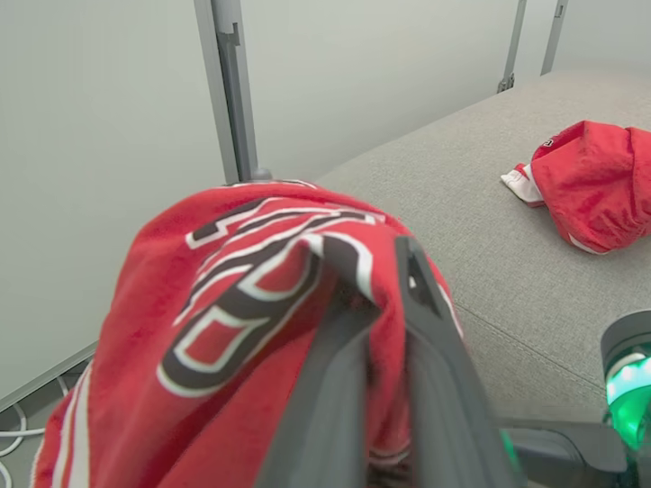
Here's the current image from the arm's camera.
estimated 3D distance, the point at 500,254 to the point at 0,138 - 580 mm
less depth (the point at 448,255 vs the point at 435,83) - the point at 448,255
larger camera distance the point at 223,97 or the point at 500,254 - the point at 223,97
spatial distance the point at 435,83 to the point at 448,255 - 863 mm
